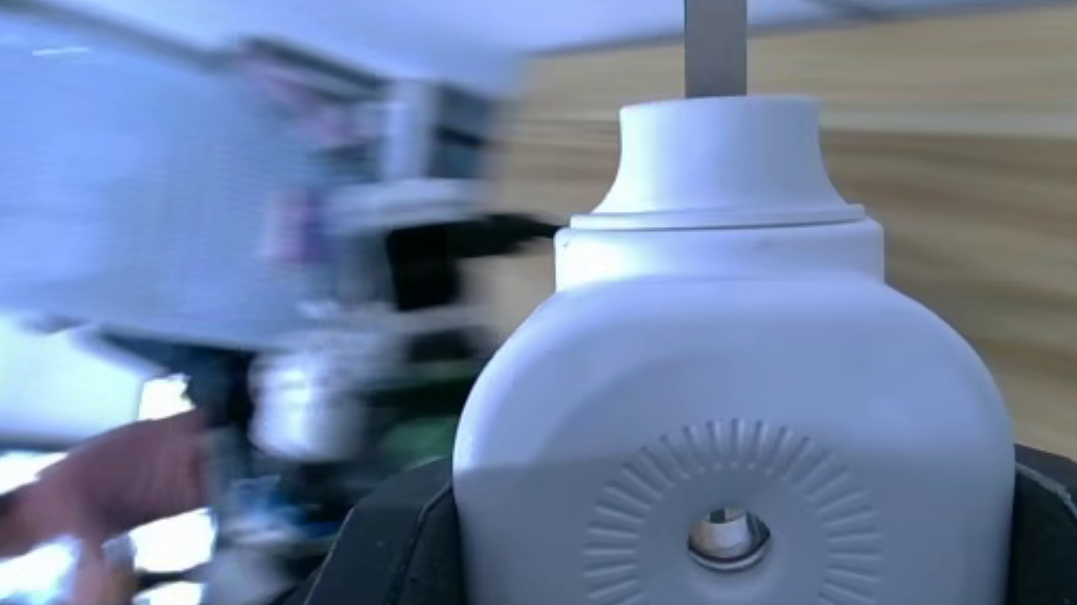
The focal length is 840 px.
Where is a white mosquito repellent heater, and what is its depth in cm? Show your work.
Location: (732, 460)
Edges: (485, 373), (987, 373)
Size in the image = 987 - 485 = 502 px
Real size ≈ 4.9 cm
Depth = focal length · real size / size in the image = 840 · 4.9 / 502 = 8.2 cm
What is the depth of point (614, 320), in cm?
7.9
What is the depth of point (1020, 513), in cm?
8.5
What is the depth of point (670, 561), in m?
0.083
